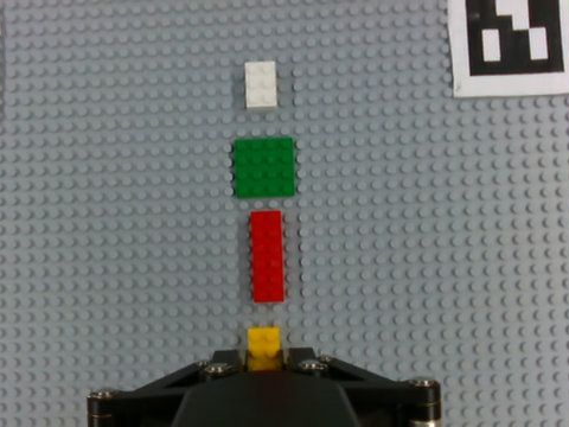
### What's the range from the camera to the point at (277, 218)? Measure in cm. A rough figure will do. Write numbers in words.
twenty-eight centimetres

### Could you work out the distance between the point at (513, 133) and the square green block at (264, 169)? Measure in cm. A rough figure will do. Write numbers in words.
thirteen centimetres

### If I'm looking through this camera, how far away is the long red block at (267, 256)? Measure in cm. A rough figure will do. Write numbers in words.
twenty-eight centimetres

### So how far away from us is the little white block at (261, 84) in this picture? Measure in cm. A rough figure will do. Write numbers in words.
twenty-eight centimetres

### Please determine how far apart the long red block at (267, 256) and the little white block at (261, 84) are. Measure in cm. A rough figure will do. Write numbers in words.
nine centimetres

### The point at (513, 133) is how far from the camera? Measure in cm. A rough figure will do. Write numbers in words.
twenty-nine centimetres

